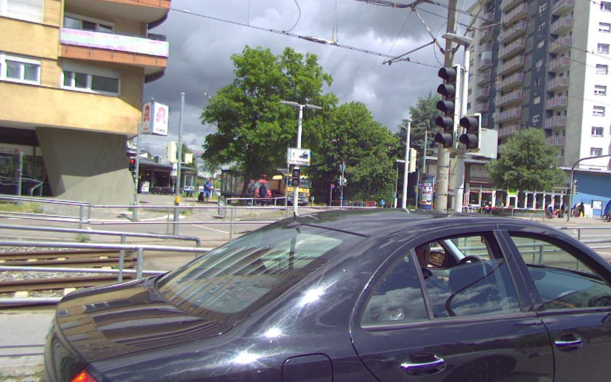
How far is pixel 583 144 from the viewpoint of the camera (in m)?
61.6

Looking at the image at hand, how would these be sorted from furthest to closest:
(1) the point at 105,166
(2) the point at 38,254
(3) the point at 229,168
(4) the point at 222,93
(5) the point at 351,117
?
(5) the point at 351,117
(3) the point at 229,168
(4) the point at 222,93
(1) the point at 105,166
(2) the point at 38,254

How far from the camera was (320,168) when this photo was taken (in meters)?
64.6

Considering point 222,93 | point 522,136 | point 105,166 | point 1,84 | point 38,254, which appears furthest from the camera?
point 522,136

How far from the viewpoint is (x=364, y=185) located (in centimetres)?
5991

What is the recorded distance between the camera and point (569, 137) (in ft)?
207

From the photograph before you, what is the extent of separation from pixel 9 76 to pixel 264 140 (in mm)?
12898

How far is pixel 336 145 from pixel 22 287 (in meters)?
57.4

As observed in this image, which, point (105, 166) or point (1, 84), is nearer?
point (1, 84)

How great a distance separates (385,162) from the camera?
5913 cm

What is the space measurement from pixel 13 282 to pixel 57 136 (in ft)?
62.1

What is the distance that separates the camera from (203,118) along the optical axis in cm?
3016

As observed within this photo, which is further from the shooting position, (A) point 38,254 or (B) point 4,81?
(B) point 4,81

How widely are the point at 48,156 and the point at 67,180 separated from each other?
1438 mm

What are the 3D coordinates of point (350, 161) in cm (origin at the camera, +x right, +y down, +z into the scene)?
(641, -392, 6509)

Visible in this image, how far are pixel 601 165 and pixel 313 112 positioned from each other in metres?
50.3

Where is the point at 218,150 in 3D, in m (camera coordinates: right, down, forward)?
(-5.45, -2.47, 30.19)

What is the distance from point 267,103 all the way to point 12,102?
44.1 feet

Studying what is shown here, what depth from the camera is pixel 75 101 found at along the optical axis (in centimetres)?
2347

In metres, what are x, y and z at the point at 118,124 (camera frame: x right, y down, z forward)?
(-9.31, -3.20, 24.26)

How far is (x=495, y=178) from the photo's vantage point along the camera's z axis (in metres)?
49.5

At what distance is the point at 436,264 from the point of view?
394 centimetres
